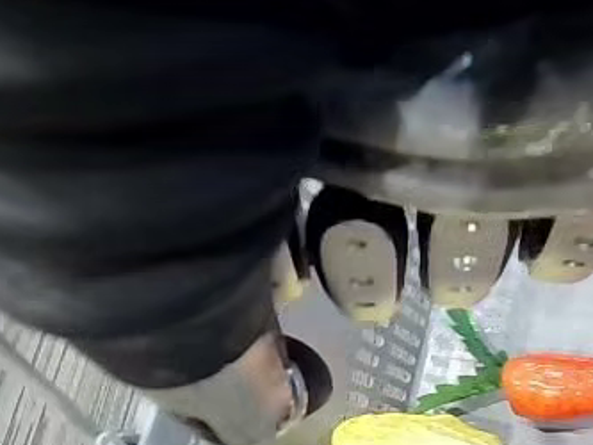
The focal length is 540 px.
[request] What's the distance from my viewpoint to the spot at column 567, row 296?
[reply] Roughly 31.7 centimeters
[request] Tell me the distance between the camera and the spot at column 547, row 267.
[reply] Roughly 9.8 centimeters
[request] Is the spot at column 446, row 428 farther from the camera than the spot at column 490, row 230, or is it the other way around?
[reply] The spot at column 446, row 428
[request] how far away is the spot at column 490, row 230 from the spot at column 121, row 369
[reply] Roughly 6.3 centimeters
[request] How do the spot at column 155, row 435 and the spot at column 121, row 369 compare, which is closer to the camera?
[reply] The spot at column 121, row 369
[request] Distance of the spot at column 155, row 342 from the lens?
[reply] Roughly 7.6 centimeters
